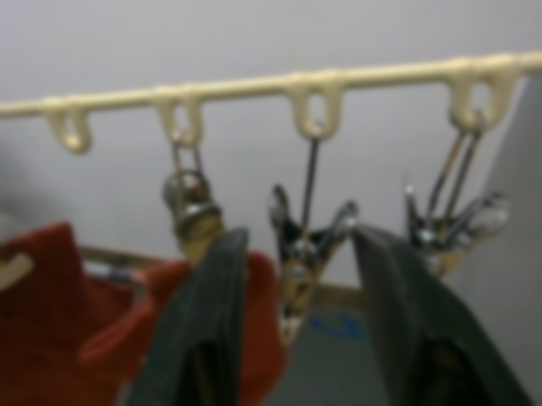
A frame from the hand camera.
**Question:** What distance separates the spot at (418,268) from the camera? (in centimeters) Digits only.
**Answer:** 7.3

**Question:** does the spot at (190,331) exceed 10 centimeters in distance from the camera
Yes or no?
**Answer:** No

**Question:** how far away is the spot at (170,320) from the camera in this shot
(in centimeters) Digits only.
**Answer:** 6.5

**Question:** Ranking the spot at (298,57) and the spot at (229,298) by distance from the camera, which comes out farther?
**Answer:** spot at (298,57)

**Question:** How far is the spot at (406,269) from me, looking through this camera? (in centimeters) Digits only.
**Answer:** 7.3

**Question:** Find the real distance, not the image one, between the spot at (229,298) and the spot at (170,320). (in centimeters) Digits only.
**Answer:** 1.2

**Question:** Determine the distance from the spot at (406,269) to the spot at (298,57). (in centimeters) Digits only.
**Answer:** 71.9

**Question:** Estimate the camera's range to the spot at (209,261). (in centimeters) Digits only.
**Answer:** 7.9

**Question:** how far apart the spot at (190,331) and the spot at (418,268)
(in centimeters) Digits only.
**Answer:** 5.0

